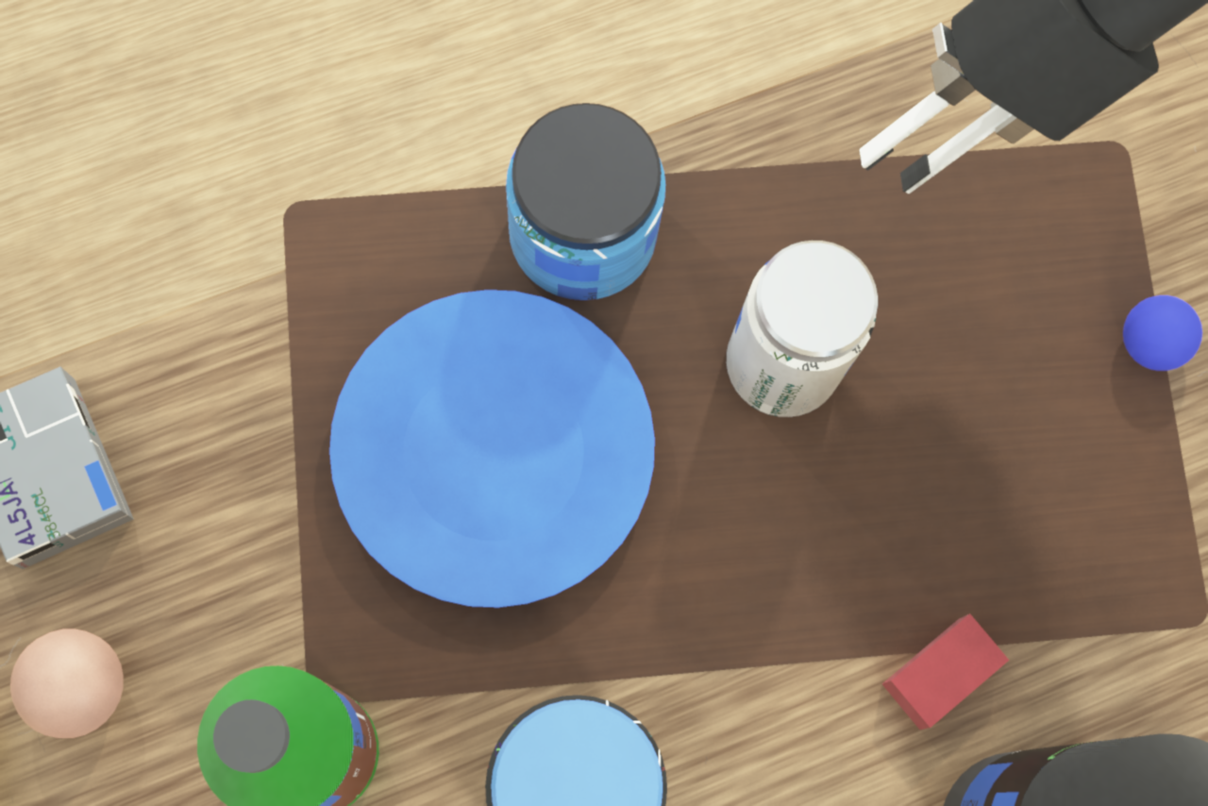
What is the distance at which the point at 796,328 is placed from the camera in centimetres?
84.3

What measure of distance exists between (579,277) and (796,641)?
0.767 ft

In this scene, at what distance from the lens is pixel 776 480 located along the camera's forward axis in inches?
37.66

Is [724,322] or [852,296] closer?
[852,296]

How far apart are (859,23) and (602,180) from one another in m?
1.13

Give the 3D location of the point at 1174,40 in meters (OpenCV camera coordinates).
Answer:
(0.347, -0.221, 1.029)

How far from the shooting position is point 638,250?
0.92 metres

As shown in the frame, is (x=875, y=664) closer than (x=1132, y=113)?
Yes

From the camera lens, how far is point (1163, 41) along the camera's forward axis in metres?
1.03

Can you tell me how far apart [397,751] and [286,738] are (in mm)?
207

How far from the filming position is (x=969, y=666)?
2.985 ft

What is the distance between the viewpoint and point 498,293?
0.95 meters

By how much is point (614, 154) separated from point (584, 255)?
0.06m

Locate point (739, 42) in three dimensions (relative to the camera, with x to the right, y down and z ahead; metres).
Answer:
(0.154, -0.409, 1.924)

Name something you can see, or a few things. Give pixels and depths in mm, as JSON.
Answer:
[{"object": "box", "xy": [52, 472], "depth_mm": 914}, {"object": "jar", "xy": [584, 201], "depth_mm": 888}]

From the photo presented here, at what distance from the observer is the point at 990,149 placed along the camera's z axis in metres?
1.01

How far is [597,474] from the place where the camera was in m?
0.95

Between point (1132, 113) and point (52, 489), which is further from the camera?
point (1132, 113)
